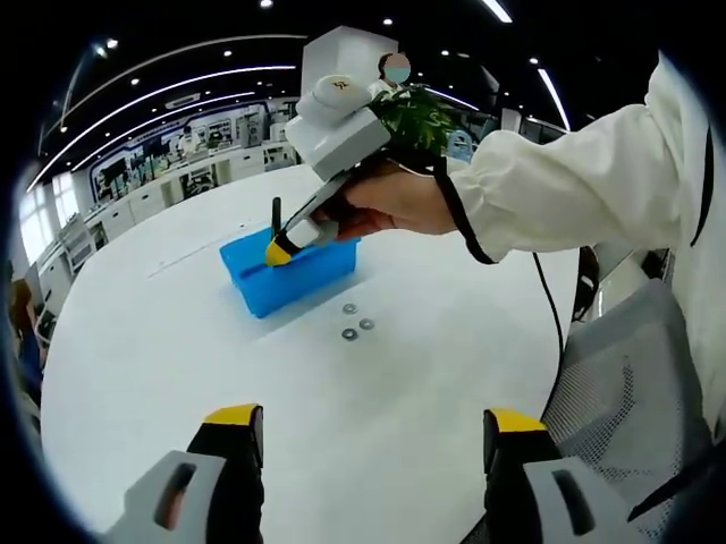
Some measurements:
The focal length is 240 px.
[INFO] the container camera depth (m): 0.25
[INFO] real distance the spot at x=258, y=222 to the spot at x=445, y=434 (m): 0.50
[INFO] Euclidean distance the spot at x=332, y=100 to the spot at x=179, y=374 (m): 0.29
